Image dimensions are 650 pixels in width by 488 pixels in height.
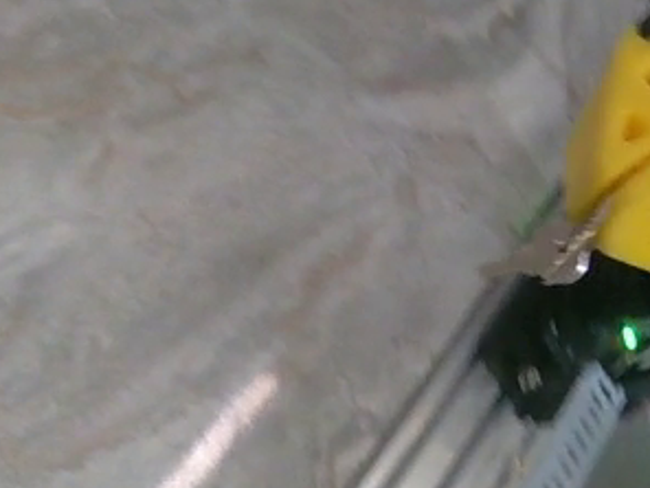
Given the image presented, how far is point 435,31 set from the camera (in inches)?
20.16

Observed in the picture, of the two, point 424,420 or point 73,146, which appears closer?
point 73,146

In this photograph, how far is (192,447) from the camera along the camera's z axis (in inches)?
14.96

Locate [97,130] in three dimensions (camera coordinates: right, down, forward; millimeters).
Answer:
(-99, -49, 379)

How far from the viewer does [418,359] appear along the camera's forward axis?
1.524 feet

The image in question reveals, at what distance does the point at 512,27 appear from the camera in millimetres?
555

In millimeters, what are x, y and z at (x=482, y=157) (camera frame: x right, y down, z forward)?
(95, -52, 518)

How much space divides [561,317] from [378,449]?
0.473ft

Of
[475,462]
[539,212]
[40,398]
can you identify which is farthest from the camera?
[539,212]

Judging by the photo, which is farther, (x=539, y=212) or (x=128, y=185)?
(x=539, y=212)

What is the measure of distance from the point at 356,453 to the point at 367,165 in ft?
0.495

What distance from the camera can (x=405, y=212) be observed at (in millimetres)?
475

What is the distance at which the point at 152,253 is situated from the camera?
0.385 meters

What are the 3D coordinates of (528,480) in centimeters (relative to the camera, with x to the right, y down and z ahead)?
(11.9, 13.8, 49.9)

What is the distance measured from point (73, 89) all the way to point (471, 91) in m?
0.246

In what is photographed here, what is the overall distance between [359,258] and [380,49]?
0.399 ft

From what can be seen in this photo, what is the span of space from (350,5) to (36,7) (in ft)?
0.574

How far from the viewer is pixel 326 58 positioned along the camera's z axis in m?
0.460

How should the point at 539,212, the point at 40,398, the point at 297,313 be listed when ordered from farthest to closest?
1. the point at 539,212
2. the point at 297,313
3. the point at 40,398

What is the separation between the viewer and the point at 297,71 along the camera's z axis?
1.468 ft

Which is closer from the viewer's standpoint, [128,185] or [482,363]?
[128,185]

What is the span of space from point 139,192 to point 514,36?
289 mm

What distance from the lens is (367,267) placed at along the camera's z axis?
1.489ft
